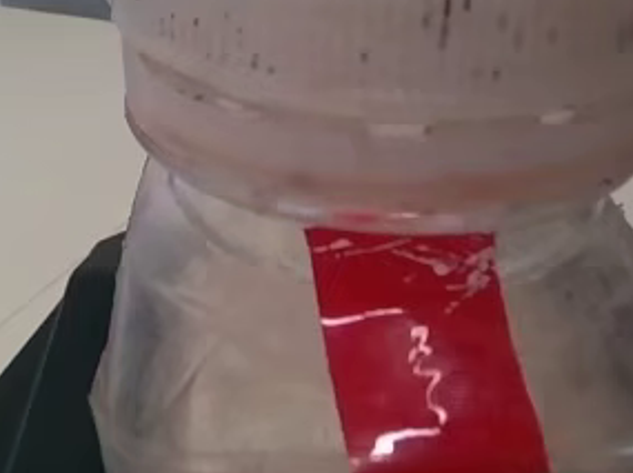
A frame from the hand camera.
What's the camera depth reading for the point at (396, 247)? Use centimeters. A rough figure will do.
Answer: About 6 centimetres
What's the camera depth reading for the point at (201, 178)? Use centimeters. A rough figure will do.
Answer: About 6 centimetres
What's the camera depth reading for the point at (65, 305)? Use centimeters. A rough figure will do.
Answer: About 7 centimetres
